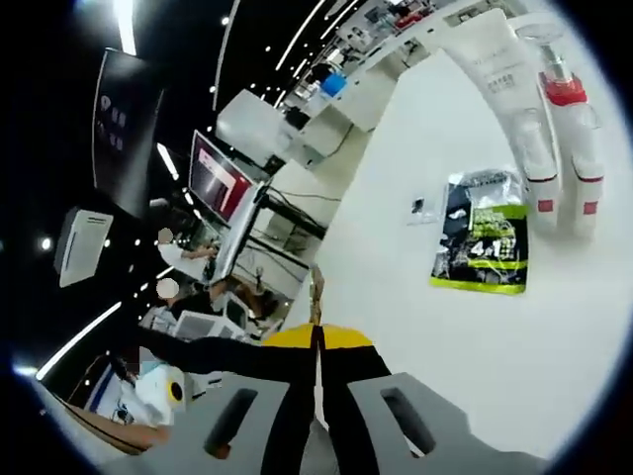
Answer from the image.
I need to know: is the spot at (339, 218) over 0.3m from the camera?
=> Yes.
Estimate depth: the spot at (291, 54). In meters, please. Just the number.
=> 3.82
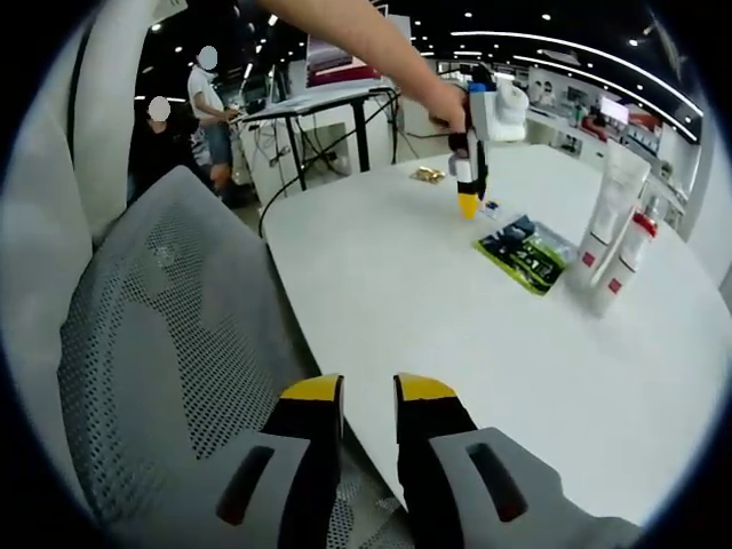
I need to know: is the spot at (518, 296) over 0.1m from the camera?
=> Yes.
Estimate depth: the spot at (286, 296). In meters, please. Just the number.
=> 0.29
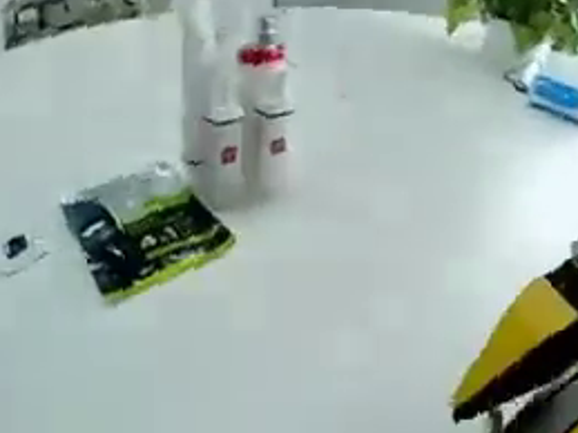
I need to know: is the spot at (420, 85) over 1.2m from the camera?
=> No.
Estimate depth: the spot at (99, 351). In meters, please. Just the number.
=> 0.27
